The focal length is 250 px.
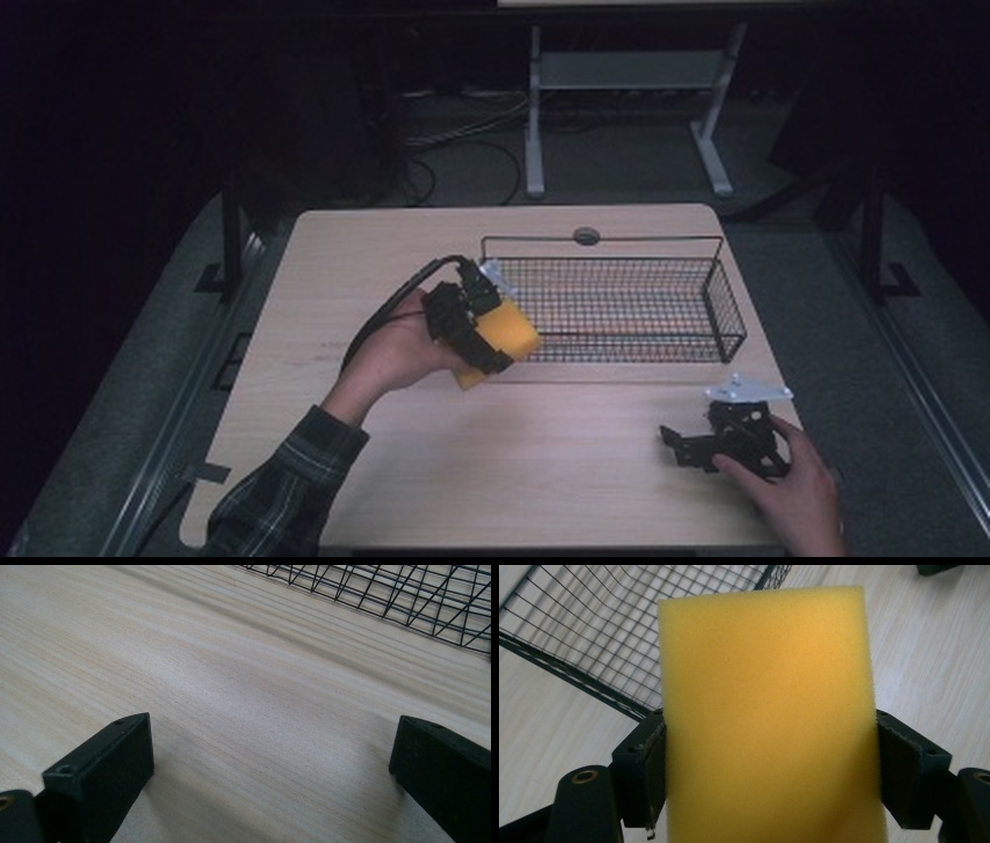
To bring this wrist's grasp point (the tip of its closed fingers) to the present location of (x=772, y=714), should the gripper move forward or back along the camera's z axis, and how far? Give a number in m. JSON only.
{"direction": "back", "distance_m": 0.040}

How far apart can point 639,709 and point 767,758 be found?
0.185m

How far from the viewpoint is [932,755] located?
64 mm

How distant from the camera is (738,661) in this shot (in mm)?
72

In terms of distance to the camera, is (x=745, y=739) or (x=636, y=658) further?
(x=636, y=658)

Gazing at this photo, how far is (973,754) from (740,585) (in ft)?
0.875

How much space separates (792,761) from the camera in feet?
0.241

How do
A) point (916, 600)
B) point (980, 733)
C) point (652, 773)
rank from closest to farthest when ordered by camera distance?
1. point (652, 773)
2. point (980, 733)
3. point (916, 600)

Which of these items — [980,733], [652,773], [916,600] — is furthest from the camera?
[916,600]

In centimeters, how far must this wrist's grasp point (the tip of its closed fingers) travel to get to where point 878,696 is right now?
16.5

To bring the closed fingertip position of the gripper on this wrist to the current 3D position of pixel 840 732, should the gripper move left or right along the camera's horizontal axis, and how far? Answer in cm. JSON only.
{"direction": "right", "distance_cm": 1.8}

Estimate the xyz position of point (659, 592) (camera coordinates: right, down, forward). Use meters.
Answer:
(-0.084, -0.111, 0.249)

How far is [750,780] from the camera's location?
7.4cm

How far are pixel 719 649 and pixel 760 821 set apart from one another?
2.04 inches

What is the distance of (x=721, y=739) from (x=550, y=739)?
0.229 meters

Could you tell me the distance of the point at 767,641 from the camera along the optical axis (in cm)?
7.2

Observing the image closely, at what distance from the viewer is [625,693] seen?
0.762 ft

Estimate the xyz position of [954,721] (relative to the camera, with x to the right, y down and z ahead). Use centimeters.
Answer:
(19.3, 1.7, 22.7)

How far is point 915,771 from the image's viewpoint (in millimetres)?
66

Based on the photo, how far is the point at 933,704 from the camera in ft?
0.753

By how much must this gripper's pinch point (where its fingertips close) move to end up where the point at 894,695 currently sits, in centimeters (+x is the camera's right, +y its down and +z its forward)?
(13.0, -1.4, 11.9)

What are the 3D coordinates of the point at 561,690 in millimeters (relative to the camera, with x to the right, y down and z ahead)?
(-172, -12, 234)

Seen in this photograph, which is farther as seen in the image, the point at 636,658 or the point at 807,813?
the point at 636,658

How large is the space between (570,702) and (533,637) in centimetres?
7.8

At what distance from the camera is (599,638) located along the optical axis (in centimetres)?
24.2

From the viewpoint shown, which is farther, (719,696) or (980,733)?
(980,733)
